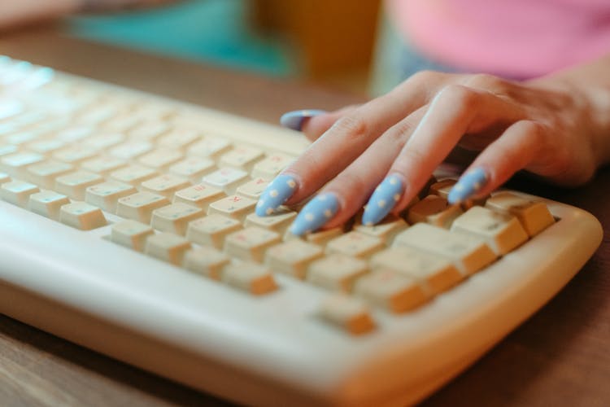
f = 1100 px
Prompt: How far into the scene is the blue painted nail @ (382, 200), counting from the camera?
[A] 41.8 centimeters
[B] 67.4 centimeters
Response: A

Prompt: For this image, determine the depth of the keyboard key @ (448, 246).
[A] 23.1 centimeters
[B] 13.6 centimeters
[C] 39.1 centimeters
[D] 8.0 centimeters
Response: C

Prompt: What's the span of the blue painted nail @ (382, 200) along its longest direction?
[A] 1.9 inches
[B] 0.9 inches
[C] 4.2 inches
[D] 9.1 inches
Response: B

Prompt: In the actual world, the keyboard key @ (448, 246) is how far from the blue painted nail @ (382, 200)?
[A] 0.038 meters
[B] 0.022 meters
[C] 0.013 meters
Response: A

